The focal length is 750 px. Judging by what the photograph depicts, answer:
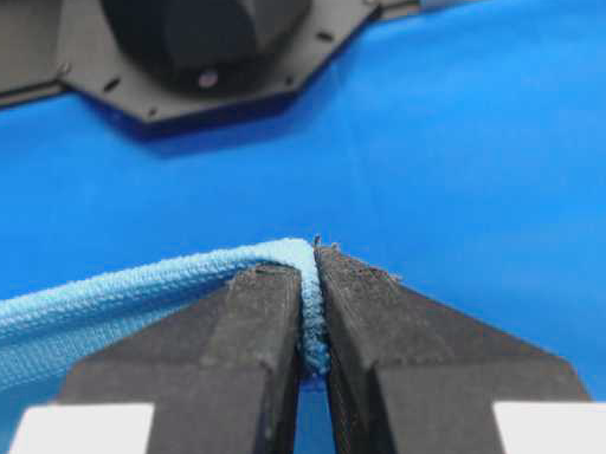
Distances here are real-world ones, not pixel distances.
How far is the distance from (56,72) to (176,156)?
106 millimetres

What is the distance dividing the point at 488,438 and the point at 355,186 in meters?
0.308

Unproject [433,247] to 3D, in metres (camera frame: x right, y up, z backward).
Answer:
(0.060, -0.010, -0.347)

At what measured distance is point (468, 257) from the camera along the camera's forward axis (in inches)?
13.47

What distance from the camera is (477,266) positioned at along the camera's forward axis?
33.8cm

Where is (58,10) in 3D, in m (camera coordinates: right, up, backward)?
(-0.162, 0.144, -0.495)

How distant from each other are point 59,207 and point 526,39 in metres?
0.269

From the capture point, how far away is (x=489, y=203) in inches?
14.08

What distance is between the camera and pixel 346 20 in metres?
0.429

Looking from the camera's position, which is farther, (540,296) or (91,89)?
(91,89)

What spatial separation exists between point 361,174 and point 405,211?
32 mm

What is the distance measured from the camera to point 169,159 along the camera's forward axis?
0.405 metres

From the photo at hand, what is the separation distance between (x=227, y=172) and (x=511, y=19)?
7.20 inches

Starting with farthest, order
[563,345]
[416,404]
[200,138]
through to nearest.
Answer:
[200,138] → [563,345] → [416,404]

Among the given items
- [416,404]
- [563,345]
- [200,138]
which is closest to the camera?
[416,404]

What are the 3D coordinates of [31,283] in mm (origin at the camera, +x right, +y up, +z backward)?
(-135, -28, -369)

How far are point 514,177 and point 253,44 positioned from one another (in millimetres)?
152

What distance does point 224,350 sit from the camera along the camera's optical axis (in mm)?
88

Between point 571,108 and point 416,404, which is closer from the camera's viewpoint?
point 416,404

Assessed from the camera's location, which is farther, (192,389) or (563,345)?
(563,345)

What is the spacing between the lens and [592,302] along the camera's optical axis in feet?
1.050

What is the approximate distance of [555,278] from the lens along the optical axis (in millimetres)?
329

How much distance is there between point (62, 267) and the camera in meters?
0.372
